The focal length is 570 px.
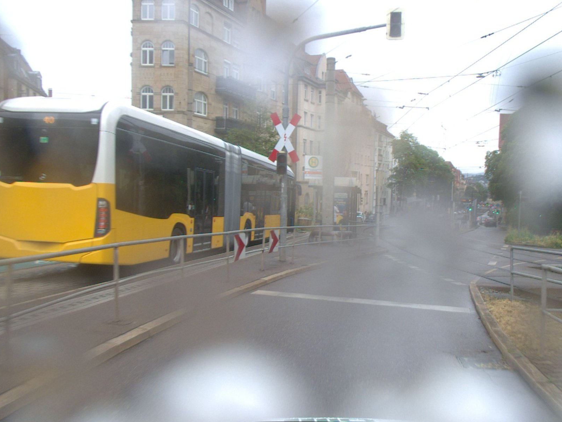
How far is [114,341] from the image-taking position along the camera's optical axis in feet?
19.9

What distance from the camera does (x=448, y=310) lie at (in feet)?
30.4

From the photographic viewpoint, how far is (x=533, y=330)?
24.0 ft

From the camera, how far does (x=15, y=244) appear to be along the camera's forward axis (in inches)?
413

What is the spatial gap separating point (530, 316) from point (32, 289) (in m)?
8.38

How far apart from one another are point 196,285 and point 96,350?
4.69 metres

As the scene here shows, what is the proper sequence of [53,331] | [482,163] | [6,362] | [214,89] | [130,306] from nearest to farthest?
[6,362], [53,331], [130,306], [214,89], [482,163]

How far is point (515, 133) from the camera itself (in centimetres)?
7028

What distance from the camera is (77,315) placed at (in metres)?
7.07

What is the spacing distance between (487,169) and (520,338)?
2814 inches

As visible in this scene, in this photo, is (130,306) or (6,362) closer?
(6,362)

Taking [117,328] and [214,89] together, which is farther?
[214,89]

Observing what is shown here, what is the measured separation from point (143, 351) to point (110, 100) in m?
5.75

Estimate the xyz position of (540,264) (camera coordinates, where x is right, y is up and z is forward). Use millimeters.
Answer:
(8941, -1760, 19276)

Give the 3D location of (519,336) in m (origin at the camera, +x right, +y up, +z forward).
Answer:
(2.96, -1.48, 6.97)

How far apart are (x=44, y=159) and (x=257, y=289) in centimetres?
450

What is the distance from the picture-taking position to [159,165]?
15.8m

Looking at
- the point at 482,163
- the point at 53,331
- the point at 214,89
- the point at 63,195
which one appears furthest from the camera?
the point at 482,163

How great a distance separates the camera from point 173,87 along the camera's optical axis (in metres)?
44.7

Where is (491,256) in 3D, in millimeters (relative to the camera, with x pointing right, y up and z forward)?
(8103, -1688, 21580)

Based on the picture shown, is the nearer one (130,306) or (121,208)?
(130,306)

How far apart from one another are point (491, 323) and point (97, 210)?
6.86m

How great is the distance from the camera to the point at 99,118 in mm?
10322
